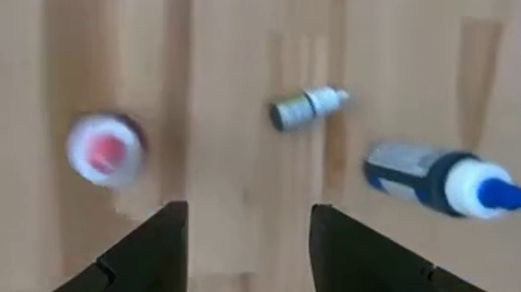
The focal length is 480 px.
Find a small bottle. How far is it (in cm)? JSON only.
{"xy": [443, 178], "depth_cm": 24.2}
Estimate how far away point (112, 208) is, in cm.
29.6
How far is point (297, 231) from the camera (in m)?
0.320
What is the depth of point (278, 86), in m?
0.310
